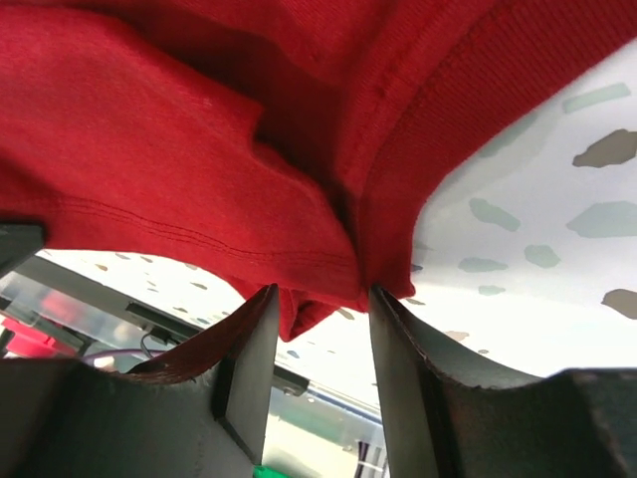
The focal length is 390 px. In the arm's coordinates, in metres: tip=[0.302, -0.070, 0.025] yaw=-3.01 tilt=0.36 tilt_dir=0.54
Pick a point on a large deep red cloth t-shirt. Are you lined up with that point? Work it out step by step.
Large deep red cloth t-shirt: pixel (162, 169)
Where the gripper would land: (322, 292)
Gap right in the image ≈ -0.055 m
Gap up in the image ≈ 0.044 m
Image right, in the arm's axes = (cos(yaw), sin(yaw)) = (cos(-3.01), sin(-3.01)) = (-0.991, -0.131)
Image up, in the arm's axes = (-sin(yaw), cos(yaw)) = (0.131, -0.991)
Move = gap right * image right + gap up * image up = -0.055 * (-0.991, -0.131) + 0.044 * (0.131, -0.991) = (0.060, -0.036) m
Target = tip + move = (0.302, -0.070) + (0.060, -0.036) = (0.362, -0.106) m
Distance to move = sqrt(0.060^2 + (-0.036)^2) = 0.070 m
Lined up (within 0.02 m)? 0.070 >= 0.02, so no
